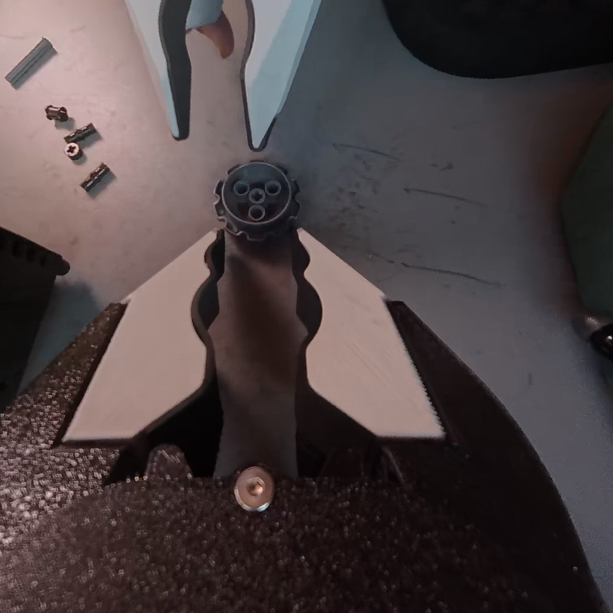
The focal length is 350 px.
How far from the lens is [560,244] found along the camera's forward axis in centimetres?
16.8

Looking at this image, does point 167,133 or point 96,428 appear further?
point 167,133

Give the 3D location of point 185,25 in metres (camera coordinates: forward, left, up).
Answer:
(0.115, 0.046, 0.108)

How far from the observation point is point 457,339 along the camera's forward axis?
0.516 ft

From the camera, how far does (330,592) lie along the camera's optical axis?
4.7 centimetres

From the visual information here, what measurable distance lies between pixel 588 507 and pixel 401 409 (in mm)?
126

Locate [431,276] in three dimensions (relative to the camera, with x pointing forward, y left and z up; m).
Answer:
(0.161, -0.053, 0.015)

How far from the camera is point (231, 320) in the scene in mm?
150

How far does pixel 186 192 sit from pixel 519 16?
178mm

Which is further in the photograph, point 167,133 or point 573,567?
point 167,133

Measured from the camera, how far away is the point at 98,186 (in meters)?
0.152

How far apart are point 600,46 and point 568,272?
0.115 m

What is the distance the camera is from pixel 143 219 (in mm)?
152

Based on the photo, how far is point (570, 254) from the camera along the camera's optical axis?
0.546 ft

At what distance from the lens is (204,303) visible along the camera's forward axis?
9.8 centimetres

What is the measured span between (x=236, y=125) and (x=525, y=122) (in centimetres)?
14.3

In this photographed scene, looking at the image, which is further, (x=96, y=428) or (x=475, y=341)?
(x=475, y=341)

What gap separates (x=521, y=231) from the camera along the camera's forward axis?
0.167 metres

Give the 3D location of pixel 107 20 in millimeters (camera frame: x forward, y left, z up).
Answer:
(166, 114, 164)

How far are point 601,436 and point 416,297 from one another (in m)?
0.084

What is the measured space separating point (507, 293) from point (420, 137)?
0.083 metres
